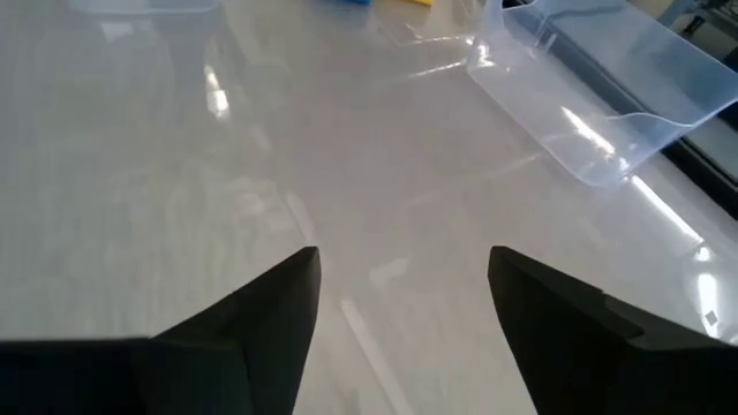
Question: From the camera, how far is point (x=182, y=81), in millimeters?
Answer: Maybe 295 millimeters.

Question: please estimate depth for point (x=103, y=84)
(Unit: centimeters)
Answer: Roughly 27.7 centimeters from the viewpoint.

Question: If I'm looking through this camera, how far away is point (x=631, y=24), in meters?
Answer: It's about 0.353 meters away.

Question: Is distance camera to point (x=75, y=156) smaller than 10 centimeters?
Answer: nope

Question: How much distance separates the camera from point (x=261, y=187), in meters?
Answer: That's 0.253 meters.

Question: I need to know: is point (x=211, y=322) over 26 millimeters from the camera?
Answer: yep

